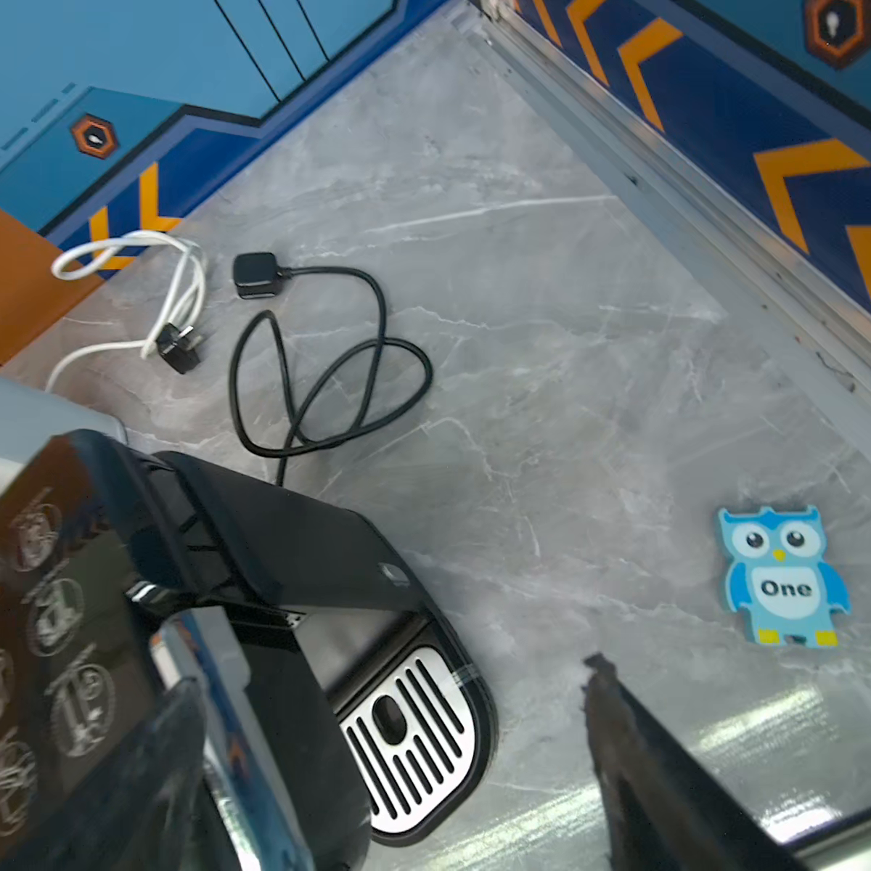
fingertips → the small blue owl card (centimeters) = 28.1
